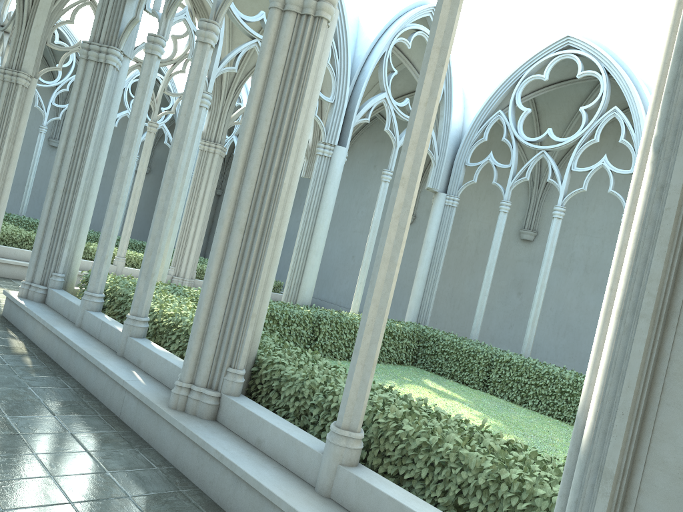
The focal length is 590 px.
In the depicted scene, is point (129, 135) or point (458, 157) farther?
point (458, 157)

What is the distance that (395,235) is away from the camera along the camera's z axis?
3.91 metres

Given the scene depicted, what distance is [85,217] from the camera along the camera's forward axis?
8571 millimetres

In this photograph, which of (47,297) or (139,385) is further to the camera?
(47,297)

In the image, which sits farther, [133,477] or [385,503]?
[133,477]

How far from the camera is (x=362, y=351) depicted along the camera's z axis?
3.89 m

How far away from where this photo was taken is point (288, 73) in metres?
4.98

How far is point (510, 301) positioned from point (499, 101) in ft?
20.2

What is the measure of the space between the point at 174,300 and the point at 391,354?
5.87 metres

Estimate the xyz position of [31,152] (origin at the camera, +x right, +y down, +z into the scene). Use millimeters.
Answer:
(-12415, -4156, 23703)

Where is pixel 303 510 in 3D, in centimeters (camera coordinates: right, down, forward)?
(-23, 153, 356)

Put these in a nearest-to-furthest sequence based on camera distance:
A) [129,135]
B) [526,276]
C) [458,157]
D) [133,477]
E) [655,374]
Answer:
1. [655,374]
2. [133,477]
3. [129,135]
4. [458,157]
5. [526,276]

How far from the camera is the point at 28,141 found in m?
23.6

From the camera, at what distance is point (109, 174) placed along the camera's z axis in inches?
1020

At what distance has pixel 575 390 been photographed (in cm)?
1026

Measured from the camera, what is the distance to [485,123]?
45.5ft

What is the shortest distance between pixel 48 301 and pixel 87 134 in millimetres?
2381

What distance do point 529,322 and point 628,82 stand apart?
201 inches

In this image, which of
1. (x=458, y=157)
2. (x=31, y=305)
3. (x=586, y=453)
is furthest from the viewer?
(x=458, y=157)

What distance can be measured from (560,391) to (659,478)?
8.69m

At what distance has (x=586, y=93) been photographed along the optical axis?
15.1 m

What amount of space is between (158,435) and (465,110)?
1238 centimetres

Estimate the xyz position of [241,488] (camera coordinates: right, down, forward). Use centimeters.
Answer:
(-68, 158, 402)
